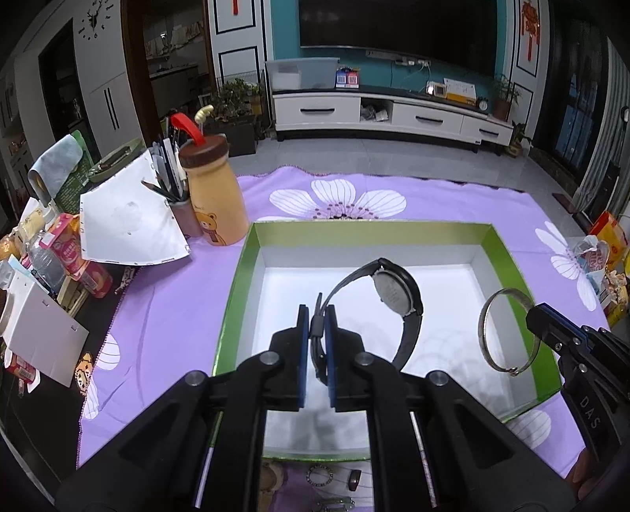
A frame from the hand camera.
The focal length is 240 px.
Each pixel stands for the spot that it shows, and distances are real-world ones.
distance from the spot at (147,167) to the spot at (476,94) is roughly 243.4 cm
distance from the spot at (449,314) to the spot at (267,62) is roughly 172.3 cm
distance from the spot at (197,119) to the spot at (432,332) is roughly 37.7 cm
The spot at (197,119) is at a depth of 25.4 cm.
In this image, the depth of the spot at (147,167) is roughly 29.4 cm.
